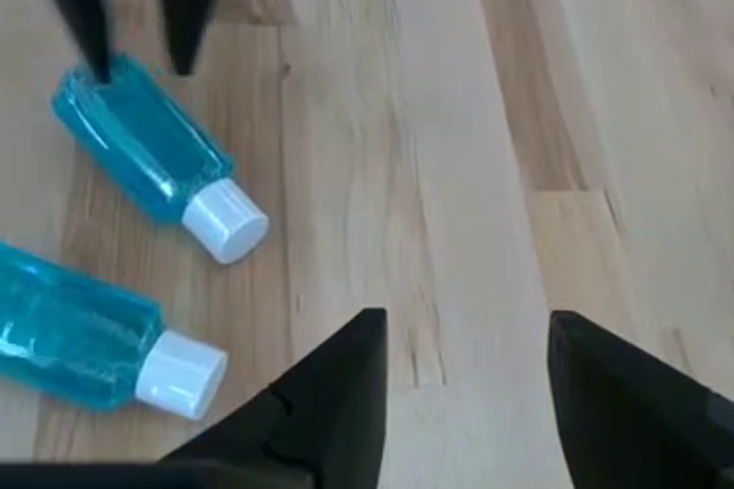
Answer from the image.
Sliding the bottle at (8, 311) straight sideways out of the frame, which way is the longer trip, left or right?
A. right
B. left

A

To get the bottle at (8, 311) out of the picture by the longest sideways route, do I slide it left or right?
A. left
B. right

B

